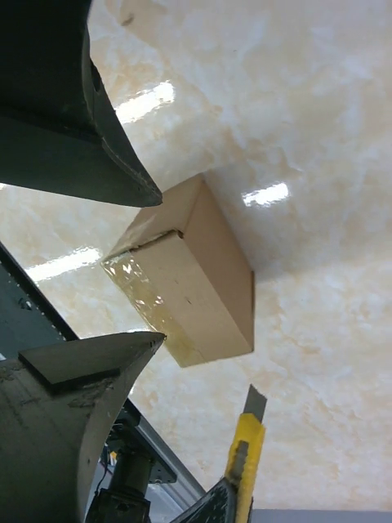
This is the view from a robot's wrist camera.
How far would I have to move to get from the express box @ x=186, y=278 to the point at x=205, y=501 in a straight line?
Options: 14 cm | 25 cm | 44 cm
14 cm
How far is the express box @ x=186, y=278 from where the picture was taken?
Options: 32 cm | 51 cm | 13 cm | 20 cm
20 cm
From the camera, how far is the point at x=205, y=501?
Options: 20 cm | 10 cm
20 cm
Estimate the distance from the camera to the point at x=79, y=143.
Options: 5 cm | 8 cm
8 cm
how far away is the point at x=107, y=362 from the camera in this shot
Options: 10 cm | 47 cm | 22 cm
10 cm
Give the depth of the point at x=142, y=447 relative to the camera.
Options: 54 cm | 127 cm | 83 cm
54 cm
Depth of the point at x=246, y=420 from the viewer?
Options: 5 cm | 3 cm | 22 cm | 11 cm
22 cm
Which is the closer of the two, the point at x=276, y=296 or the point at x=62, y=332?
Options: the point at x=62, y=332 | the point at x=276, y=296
the point at x=276, y=296
